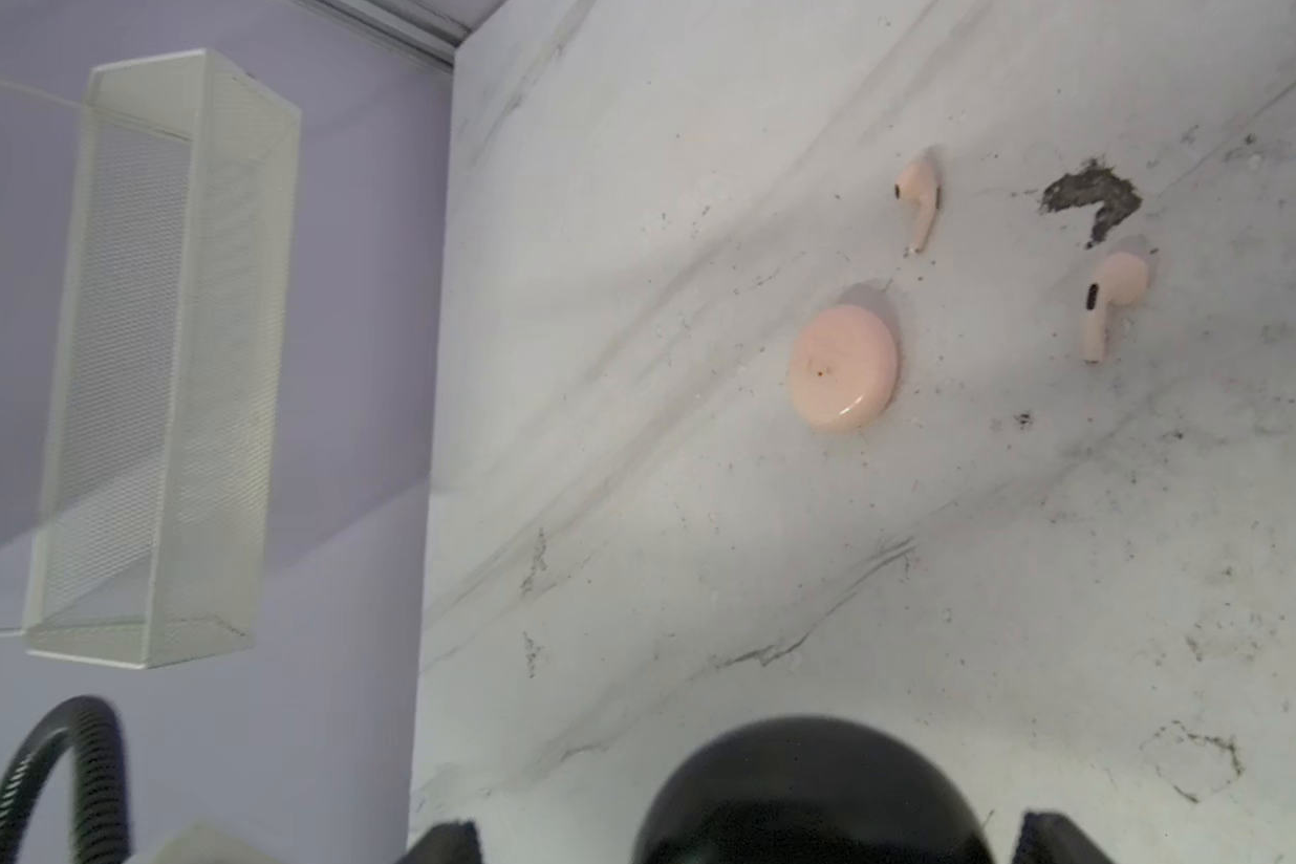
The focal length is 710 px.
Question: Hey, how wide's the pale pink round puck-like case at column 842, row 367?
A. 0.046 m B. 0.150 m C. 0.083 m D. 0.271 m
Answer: A

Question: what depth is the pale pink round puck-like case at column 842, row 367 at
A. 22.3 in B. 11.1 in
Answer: B

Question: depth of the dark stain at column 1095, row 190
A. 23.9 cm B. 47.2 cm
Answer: A

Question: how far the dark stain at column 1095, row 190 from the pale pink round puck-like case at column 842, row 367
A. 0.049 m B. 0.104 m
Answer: B

